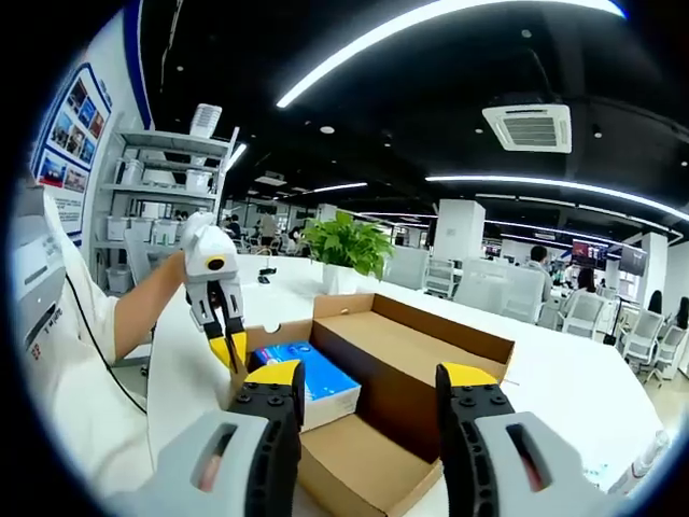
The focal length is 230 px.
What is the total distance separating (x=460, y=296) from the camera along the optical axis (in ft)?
3.744

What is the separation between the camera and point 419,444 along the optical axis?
20.4cm

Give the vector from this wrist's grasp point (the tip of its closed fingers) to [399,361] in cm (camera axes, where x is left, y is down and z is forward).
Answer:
(-3.7, 7.2, 14.3)

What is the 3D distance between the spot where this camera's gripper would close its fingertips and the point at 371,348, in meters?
0.182

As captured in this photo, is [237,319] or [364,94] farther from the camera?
[364,94]

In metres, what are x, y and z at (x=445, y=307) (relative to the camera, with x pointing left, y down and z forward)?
(-0.380, 0.206, 0.984)

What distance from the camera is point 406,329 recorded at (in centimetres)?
39.9

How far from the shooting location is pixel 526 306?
86.9 cm

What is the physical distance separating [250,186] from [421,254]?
4870 mm

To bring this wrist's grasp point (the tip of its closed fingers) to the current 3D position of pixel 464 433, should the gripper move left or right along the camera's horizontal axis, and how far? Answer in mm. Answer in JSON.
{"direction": "right", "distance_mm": 21}

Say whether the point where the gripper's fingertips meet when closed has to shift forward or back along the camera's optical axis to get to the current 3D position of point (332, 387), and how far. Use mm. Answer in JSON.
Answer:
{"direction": "forward", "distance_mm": 116}

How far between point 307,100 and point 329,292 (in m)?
2.671

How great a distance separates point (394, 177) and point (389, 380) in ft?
15.393

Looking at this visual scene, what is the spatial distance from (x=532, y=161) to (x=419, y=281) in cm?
252.9

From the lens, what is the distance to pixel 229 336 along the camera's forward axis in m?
0.240

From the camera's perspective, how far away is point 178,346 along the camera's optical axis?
0.302m

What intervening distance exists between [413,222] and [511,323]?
14.713ft

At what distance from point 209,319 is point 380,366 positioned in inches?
8.94

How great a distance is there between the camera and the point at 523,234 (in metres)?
4.447

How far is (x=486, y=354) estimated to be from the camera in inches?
11.92

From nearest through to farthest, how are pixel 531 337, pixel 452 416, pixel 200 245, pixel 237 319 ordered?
pixel 452 416 < pixel 200 245 < pixel 237 319 < pixel 531 337

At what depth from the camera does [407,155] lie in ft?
11.479

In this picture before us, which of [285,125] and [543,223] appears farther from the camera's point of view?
[543,223]

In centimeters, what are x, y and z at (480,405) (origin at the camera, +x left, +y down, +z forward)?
(-4.2, 5.1, 6.2)

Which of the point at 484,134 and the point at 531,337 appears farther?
the point at 484,134

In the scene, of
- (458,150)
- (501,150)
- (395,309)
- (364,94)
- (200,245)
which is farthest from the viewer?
(458,150)

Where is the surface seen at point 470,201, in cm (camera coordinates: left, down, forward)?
(-256.0, -143.5, 480.4)
